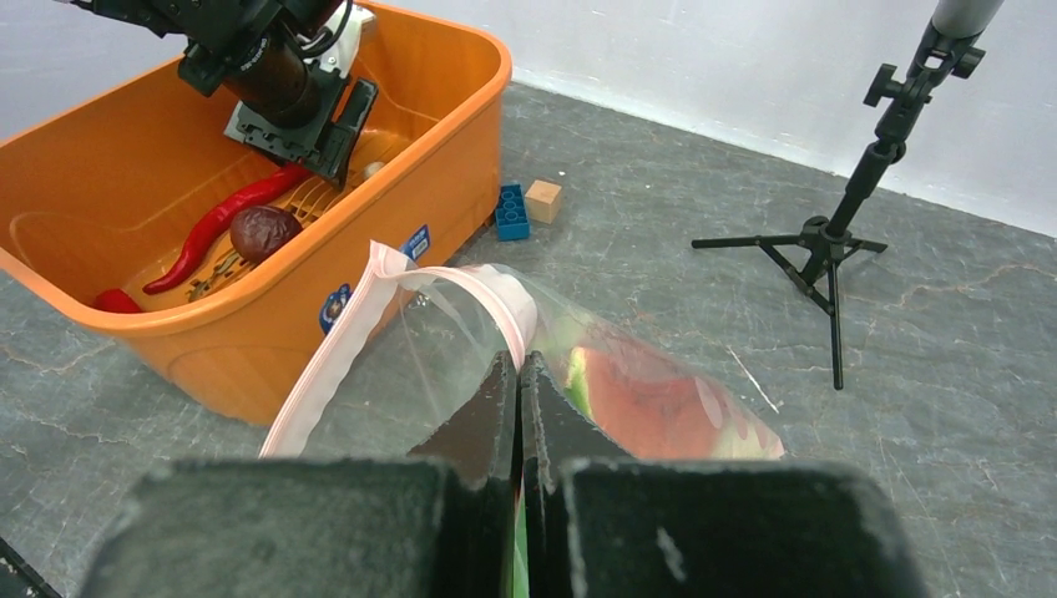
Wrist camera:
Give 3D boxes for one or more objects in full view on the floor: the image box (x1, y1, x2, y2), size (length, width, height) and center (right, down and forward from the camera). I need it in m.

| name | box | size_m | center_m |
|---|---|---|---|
| wooden block | [525, 181, 562, 224] | [0.032, 0.031, 0.030] | [0.016, -0.096, 0.556] |

